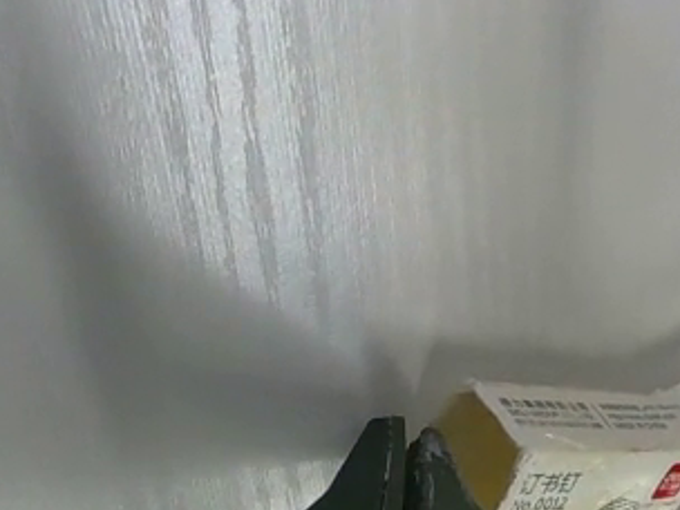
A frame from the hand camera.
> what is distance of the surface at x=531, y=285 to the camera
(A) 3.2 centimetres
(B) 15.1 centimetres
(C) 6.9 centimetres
(B) 15.1 centimetres
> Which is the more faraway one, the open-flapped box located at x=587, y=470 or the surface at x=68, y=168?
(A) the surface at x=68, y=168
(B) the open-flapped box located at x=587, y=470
(B) the open-flapped box located at x=587, y=470
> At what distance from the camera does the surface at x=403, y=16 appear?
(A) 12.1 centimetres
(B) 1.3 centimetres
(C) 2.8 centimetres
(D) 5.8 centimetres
(A) 12.1 centimetres
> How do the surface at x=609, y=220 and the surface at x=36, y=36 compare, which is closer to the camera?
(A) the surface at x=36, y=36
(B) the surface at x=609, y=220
(A) the surface at x=36, y=36
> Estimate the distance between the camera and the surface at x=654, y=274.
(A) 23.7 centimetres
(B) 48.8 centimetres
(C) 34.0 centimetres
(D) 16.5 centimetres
(D) 16.5 centimetres
